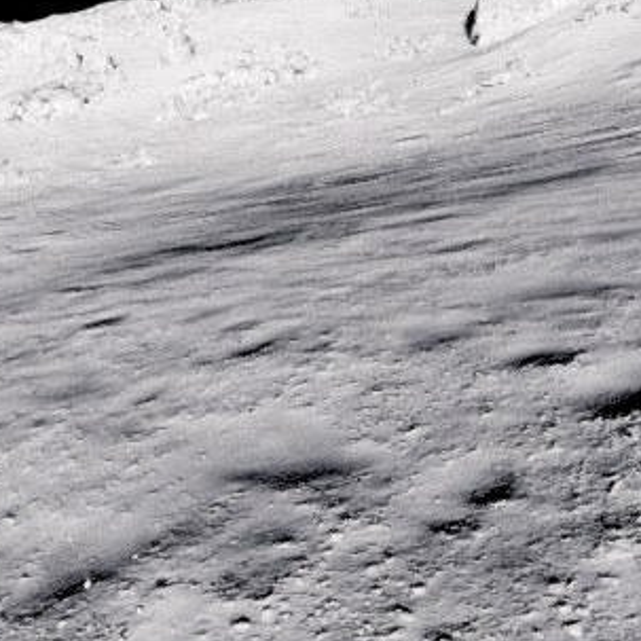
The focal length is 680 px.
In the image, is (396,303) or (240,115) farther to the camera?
(240,115)

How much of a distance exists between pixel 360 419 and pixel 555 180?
11876 mm

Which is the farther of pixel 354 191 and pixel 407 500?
pixel 354 191

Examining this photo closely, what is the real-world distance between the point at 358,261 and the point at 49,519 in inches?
282

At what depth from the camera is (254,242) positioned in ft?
49.7

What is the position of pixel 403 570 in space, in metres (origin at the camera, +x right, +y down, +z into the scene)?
(0.42, 1.36, 3.86)

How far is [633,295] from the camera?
7.24m

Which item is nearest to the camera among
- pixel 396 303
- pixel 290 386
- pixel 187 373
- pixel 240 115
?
pixel 290 386

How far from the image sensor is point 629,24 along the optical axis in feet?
127

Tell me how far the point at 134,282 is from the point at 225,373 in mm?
6736

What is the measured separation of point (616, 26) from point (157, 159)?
26776 mm

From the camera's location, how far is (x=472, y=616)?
3.45m

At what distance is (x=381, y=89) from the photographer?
140 ft

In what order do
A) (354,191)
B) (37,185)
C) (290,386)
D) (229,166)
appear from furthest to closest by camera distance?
1. (37,185)
2. (229,166)
3. (354,191)
4. (290,386)

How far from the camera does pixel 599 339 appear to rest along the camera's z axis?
6.24 m

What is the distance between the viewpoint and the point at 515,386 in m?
5.72

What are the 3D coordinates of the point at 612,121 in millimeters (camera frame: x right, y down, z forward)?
(10338, -7262, 25655)

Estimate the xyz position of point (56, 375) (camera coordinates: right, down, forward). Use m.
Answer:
(-3.63, 0.74, 8.86)

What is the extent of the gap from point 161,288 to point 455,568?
9547 mm

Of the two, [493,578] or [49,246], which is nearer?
[493,578]

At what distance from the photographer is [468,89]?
37663mm

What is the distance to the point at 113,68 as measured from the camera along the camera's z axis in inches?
2049

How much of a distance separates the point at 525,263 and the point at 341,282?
2542 mm
